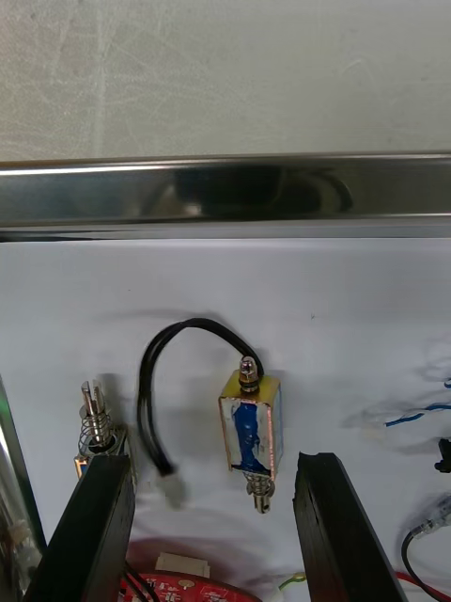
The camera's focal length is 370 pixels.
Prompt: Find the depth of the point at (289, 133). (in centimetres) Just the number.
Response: 9.4

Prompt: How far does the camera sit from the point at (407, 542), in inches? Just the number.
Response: 5.7

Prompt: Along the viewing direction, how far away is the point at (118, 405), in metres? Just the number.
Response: 0.124

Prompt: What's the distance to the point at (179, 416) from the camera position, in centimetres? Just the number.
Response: 12.5

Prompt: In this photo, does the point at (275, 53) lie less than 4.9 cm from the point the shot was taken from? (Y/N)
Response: N

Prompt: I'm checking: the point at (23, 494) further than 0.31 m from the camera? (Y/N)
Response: N

